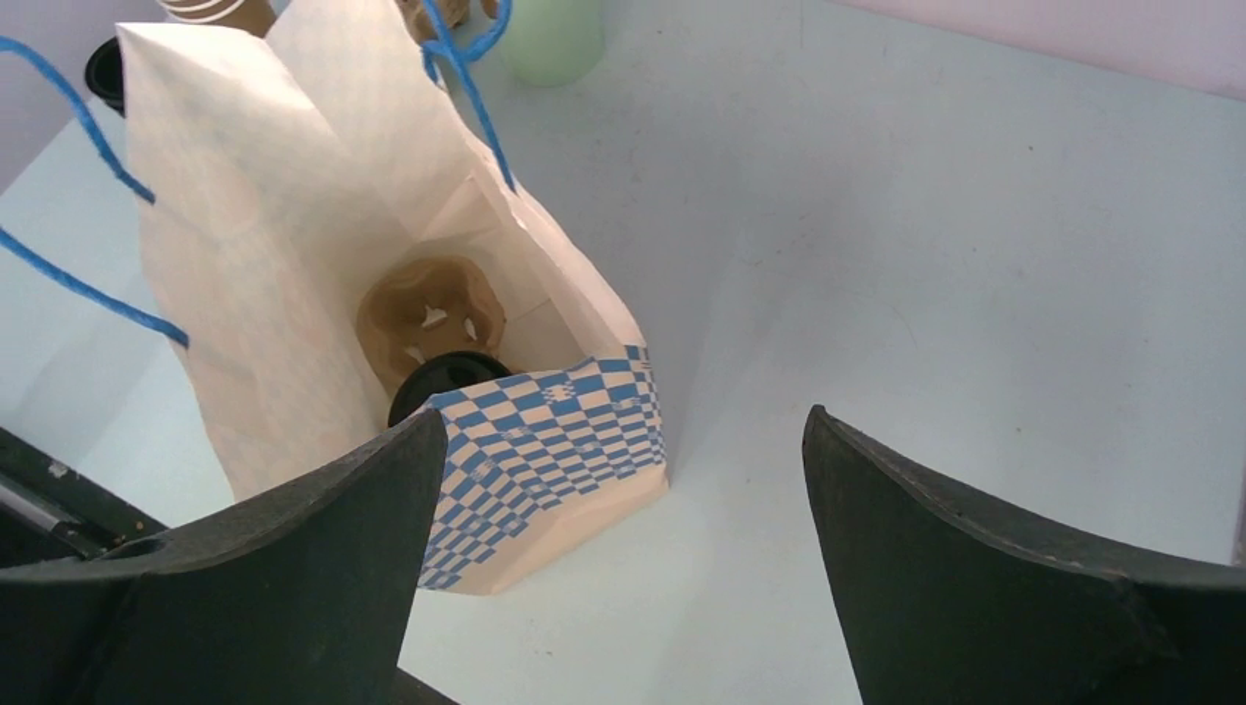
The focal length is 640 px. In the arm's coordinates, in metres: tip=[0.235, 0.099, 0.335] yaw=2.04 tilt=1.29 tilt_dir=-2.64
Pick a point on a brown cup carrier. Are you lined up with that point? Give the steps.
Brown cup carrier: at (429, 309)
Spot straight below the gripper: (671, 552)
Gap right in the image ≈ -0.198 m
Gap up in the image ≈ 0.196 m
Image right, in the arm's axes = (cos(yaw), sin(yaw)) = (cos(2.04), sin(2.04)) = (-0.452, 0.892)
Image up, in the arm's axes = (-sin(yaw), cos(yaw)) = (-0.892, -0.452)
Move = gap right * image right + gap up * image up = -0.198 * (-0.452, 0.892) + 0.196 * (-0.892, -0.452) = (-0.085, -0.265) m
Target = tip + move = (0.235, 0.099) + (-0.085, -0.265) = (0.150, -0.166) m
Length of the move = sqrt((-0.085)^2 + (-0.265)^2) = 0.278 m
Lined up (within 0.02 m)? 0.278 >= 0.02, so no
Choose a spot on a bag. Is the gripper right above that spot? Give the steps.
Bag: at (318, 169)
Spot straight below the gripper: (671, 552)
Gap right in the image ≈ -0.205 m
Gap up in the image ≈ 0.209 m
Image right, in the arm's axes = (cos(yaw), sin(yaw)) = (cos(2.04), sin(2.04)) = (-0.452, 0.892)
Image up, in the arm's axes = (-sin(yaw), cos(yaw)) = (-0.892, -0.452)
Move = gap right * image right + gap up * image up = -0.205 * (-0.452, 0.892) + 0.209 * (-0.892, -0.452) = (-0.094, -0.277) m
Target = tip + move = (0.235, 0.099) + (-0.094, -0.277) = (0.141, -0.178) m
Length of the move = sqrt((-0.094)^2 + (-0.277)^2) = 0.293 m
Lined up (within 0.02 m)? 0.293 >= 0.02, so no
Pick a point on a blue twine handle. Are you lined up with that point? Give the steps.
Blue twine handle: at (179, 337)
Spot straight below the gripper: (671, 552)
Gap right in the image ≈ -0.171 m
Gap up in the image ≈ 0.053 m
Image right, in the arm's axes = (cos(yaw), sin(yaw)) = (cos(2.04), sin(2.04)) = (-0.452, 0.892)
Image up, in the arm's axes = (-sin(yaw), cos(yaw)) = (-0.892, -0.452)
Move = gap right * image right + gap up * image up = -0.171 * (-0.452, 0.892) + 0.053 * (-0.892, -0.452) = (0.030, -0.176) m
Target = tip + move = (0.235, 0.099) + (0.030, -0.176) = (0.265, -0.077) m
Length of the move = sqrt(0.030^2 + (-0.176)^2) = 0.179 m
Lined up (within 0.02 m)? 0.179 >= 0.02, so no
